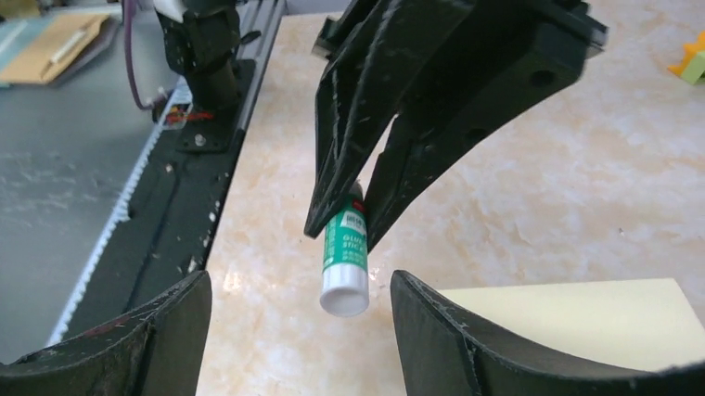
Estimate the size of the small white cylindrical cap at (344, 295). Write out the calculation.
Actual size ~ 2.2 cm
Edges: (344, 263), (344, 316)
Apparent size = 316 - 263 = 53 px
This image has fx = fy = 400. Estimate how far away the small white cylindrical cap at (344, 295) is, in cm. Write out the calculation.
Depth = focal length * actual size / apparent size = 400 * 2.2 / 53 = 16.6 cm
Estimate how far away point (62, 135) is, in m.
0.57
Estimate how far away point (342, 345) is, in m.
0.34
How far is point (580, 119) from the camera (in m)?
0.46
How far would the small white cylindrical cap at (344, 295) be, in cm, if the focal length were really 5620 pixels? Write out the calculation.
Depth = focal length * actual size / apparent size = 5620 * 2.2 / 53 = 233.3 cm
